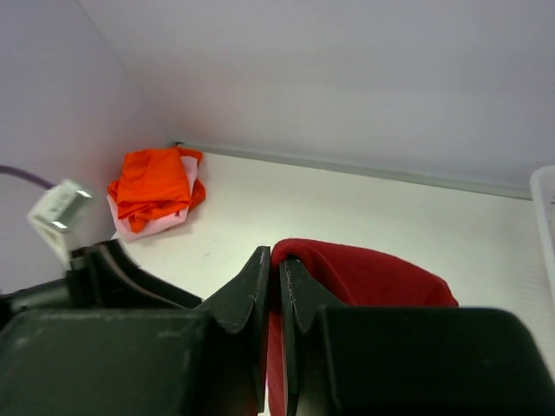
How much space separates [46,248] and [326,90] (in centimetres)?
70.3

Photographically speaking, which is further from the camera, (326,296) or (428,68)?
(428,68)

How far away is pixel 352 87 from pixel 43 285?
586 mm

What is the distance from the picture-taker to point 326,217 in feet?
2.443

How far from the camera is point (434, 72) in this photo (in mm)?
573

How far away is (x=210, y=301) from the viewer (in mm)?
87

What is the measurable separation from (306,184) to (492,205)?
38.7 cm

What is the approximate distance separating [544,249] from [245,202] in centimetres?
57.6

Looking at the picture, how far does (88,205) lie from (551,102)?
67.3 centimetres

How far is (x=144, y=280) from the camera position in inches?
14.18

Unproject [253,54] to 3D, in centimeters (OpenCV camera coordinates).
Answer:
(-4.1, -30.3, 67.6)

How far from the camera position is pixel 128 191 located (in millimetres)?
820

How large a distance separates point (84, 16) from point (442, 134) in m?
0.801

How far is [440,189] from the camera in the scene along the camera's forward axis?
2.348 ft

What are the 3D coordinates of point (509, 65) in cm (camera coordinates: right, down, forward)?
(36.1, -21.7, 51.9)

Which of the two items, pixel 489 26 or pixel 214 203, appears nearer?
pixel 489 26

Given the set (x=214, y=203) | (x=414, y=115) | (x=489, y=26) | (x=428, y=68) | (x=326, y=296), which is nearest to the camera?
(x=326, y=296)

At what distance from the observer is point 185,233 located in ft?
2.687

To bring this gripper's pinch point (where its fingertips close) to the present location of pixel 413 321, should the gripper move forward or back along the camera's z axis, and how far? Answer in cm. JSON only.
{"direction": "back", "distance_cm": 11.6}

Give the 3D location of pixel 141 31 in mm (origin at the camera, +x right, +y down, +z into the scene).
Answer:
(-289, -381, 736)

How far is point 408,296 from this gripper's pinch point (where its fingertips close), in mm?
84

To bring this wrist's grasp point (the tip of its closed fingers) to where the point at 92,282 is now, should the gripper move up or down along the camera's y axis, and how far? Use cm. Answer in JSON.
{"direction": "down", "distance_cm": 4.0}

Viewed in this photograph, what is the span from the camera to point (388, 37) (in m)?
0.553

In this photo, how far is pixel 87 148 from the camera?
80.6 centimetres

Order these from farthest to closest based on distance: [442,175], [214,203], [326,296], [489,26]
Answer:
[214,203] > [442,175] > [489,26] > [326,296]

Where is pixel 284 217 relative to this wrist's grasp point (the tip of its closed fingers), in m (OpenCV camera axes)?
(0.023, 0.003, 0.624)

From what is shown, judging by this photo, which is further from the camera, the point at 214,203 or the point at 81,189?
the point at 214,203
